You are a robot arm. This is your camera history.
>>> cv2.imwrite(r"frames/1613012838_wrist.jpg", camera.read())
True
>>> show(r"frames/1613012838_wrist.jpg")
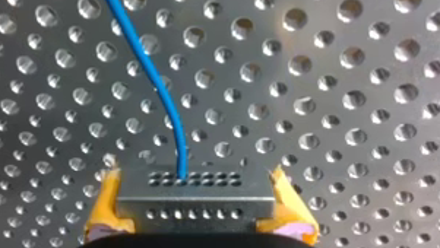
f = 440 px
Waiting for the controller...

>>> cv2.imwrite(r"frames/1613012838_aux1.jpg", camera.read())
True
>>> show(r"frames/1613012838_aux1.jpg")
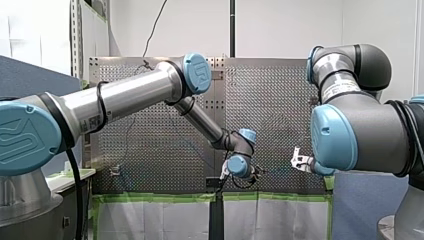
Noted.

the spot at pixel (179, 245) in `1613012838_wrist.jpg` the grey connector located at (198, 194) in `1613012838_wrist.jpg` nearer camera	spot at pixel (179, 245) in `1613012838_wrist.jpg`
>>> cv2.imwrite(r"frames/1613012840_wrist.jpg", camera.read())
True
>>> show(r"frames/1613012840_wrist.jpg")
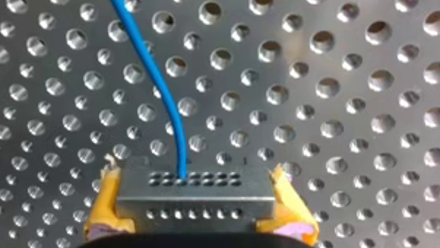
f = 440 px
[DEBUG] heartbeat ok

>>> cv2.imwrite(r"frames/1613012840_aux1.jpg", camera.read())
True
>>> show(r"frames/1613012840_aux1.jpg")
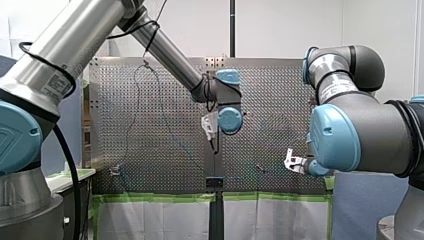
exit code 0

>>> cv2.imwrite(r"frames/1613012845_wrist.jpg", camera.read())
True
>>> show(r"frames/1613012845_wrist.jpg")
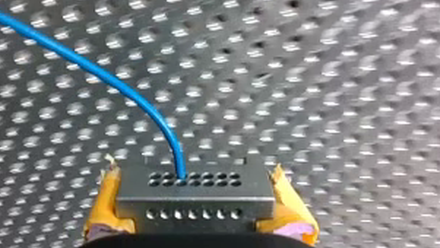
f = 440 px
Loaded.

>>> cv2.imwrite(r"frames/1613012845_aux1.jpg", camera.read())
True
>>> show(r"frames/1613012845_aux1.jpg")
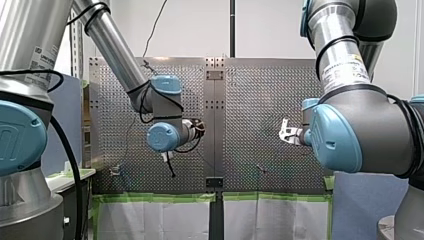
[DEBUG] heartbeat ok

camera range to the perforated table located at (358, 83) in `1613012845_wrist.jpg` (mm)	262
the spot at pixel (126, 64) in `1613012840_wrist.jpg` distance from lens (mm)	190
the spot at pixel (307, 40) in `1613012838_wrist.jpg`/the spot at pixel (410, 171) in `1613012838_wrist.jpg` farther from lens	spot at pixel (410, 171) in `1613012838_wrist.jpg`
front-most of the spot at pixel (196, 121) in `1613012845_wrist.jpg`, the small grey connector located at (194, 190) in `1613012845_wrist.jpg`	small grey connector located at (194, 190) in `1613012845_wrist.jpg`
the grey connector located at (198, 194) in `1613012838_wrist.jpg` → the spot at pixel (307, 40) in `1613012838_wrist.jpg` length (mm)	91
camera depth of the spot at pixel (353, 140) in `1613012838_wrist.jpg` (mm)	206
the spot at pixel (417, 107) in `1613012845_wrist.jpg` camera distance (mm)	268
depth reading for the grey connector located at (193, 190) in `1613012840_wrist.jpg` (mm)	117
